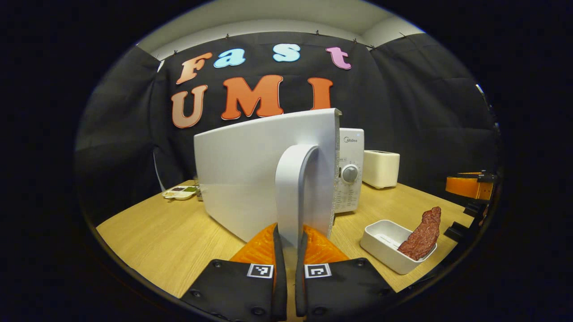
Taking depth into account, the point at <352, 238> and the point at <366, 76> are 105.3 cm apart.
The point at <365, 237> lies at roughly 19.9 cm from the camera.
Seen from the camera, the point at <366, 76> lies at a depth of 69.2 cm.
